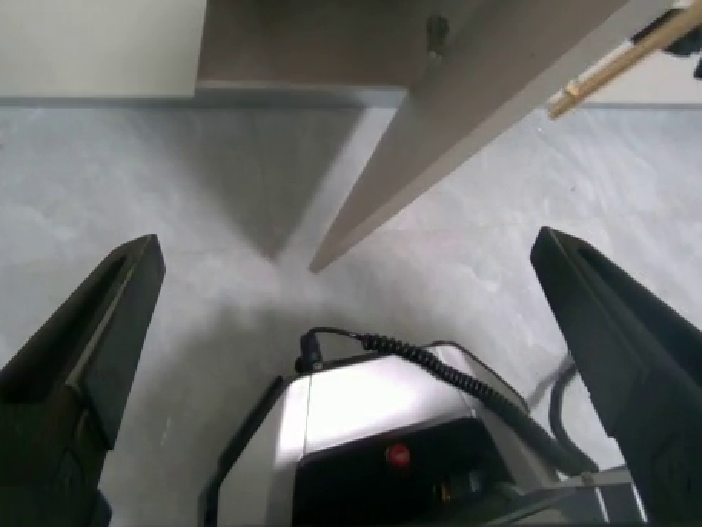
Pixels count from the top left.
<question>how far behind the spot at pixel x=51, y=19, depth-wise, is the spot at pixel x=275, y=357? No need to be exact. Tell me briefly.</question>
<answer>Around 28 cm, I think.</answer>
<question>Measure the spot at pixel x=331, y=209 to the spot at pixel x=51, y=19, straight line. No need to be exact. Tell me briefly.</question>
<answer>Around 51 cm.</answer>
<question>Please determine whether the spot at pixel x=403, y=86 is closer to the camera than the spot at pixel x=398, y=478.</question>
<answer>no</answer>
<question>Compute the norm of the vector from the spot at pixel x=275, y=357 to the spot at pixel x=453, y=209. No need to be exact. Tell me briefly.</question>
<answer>approx 47 cm</answer>
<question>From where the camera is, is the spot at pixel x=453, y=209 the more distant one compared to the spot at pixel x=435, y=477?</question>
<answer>yes</answer>
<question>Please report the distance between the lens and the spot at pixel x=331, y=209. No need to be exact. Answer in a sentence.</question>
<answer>The depth is 92 cm.</answer>
